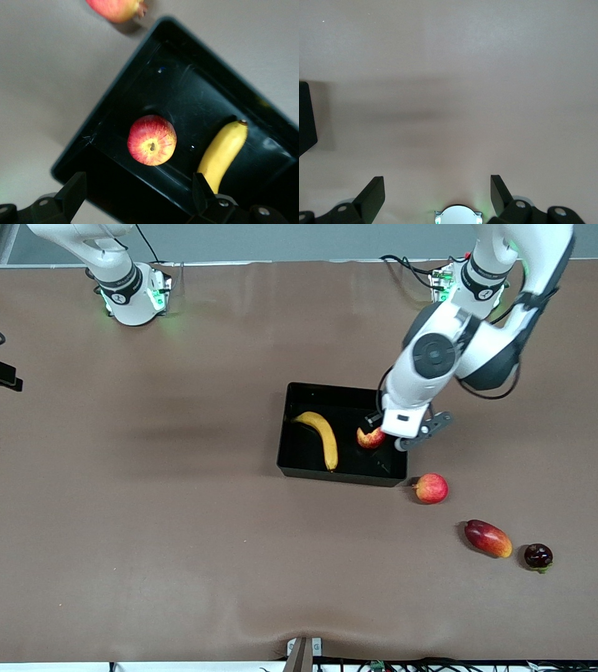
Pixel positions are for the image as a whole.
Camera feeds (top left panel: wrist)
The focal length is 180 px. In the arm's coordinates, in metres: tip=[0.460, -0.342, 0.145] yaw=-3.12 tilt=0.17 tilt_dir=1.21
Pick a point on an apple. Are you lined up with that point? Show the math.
Apple: pixel (152, 140)
Going straight down, the gripper lands at: (147, 143)
Gap right in the picture ≈ 0.007 m
Gap up in the picture ≈ 0.005 m
Picture right, in the arm's axes = (cos(yaw), sin(yaw)) = (cos(-3.12), sin(-3.12)) = (-1.000, -0.022)
Picture up, in the arm's axes = (-sin(yaw), cos(yaw)) = (0.022, -1.000)
Move = gap right * picture right + gap up * picture up = 0.007 * (-1.000, -0.022) + 0.005 * (0.022, -1.000) = (-0.007, -0.005) m
Goal = tip + move = (0.460, -0.342) + (-0.007, -0.005) = (0.453, -0.347) m
Length of the move = sqrt((-0.007)^2 + (-0.005)^2) = 0.009 m
Lined up (within 0.02 m)? 0.009 < 0.02, so yes
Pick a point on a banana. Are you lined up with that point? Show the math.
Banana: pixel (224, 150)
Going straight down, the gripper lands at: (147, 143)
Gap right in the picture ≈ 0.114 m
Gap up in the picture ≈ -0.022 m
Picture right, in the arm's axes = (cos(yaw), sin(yaw)) = (cos(-3.12), sin(-3.12)) = (-1.000, -0.022)
Picture up, in the arm's axes = (-sin(yaw), cos(yaw)) = (0.022, -1.000)
Move = gap right * picture right + gap up * picture up = 0.114 * (-1.000, -0.022) + (-0.022) * (0.022, -1.000) = (-0.114, 0.019) m
Goal = tip + move = (0.460, -0.342) + (-0.114, 0.019) = (0.346, -0.323) m
Length of the move = sqrt((-0.114)^2 + 0.019^2) = 0.116 m
Lined up (within 0.02 m)? 0.116 >= 0.02, so no
